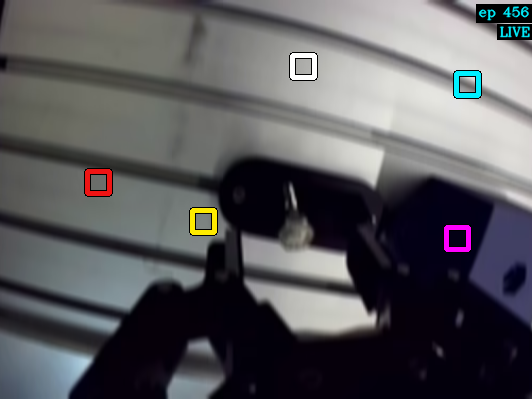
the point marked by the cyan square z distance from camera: 24.6 cm.
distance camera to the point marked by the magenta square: 21.1 cm.
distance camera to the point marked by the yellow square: 24.2 cm.
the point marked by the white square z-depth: 22.6 cm.
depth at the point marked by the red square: 22.8 cm.
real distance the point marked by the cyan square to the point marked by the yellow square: 19.9 cm.
